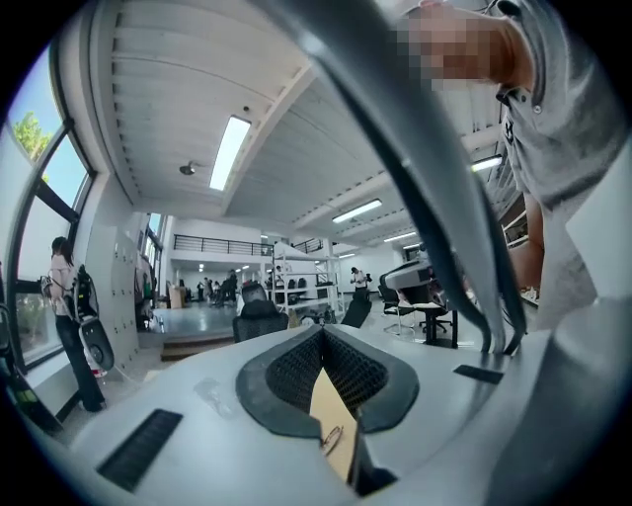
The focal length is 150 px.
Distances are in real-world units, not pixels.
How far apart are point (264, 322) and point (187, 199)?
277.7cm

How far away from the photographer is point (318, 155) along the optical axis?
183.2 cm

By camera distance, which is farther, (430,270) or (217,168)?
(217,168)

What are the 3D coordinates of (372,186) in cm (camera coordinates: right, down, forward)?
(93.3, -115.8, 241.2)

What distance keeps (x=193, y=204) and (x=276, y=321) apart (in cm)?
281.2

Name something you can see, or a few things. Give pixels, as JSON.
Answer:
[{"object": "glasses", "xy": [332, 438]}]

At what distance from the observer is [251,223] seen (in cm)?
330.1

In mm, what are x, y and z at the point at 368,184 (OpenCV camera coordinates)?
(878, -1211, 2454)

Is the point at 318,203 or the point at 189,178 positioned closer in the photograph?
the point at 189,178

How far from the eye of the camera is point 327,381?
48.5cm

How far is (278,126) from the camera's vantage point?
4.368ft

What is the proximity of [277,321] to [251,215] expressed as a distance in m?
2.787

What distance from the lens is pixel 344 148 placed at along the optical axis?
1732 mm

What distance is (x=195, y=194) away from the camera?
2130mm

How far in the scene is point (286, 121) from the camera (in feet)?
4.176

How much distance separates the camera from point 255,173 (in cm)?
201.6

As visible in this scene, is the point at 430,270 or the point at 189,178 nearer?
the point at 430,270

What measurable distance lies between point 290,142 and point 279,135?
0.164m
